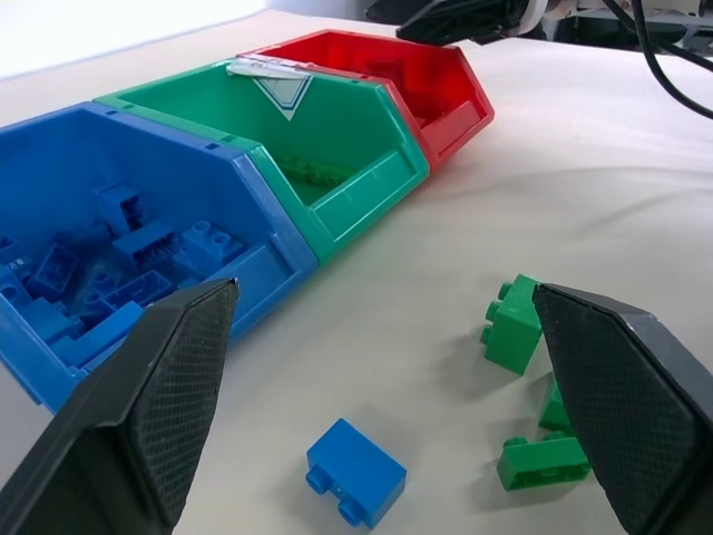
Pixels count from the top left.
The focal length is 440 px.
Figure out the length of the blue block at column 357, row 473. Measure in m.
0.033
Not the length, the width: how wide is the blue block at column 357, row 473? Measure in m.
0.021
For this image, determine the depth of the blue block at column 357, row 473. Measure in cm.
15.1
